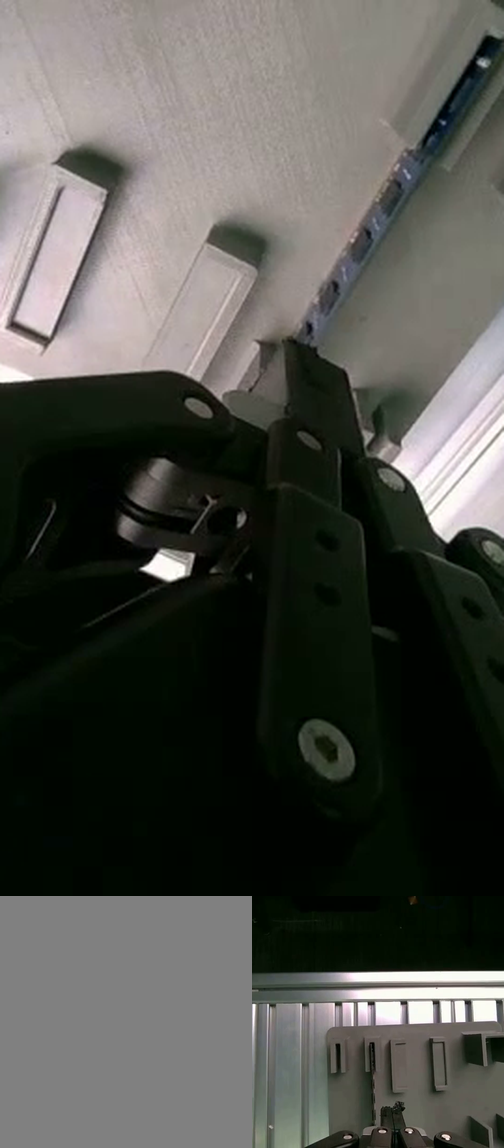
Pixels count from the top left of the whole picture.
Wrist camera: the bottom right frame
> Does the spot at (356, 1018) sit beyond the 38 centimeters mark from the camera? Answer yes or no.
No.
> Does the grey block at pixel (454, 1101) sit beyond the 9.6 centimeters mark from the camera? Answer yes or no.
Yes.
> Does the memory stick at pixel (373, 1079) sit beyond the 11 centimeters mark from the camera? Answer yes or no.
Yes.
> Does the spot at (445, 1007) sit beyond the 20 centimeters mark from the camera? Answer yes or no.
Yes.
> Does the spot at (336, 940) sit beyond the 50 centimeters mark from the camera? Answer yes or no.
Yes.
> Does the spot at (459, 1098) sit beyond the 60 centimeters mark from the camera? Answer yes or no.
No.
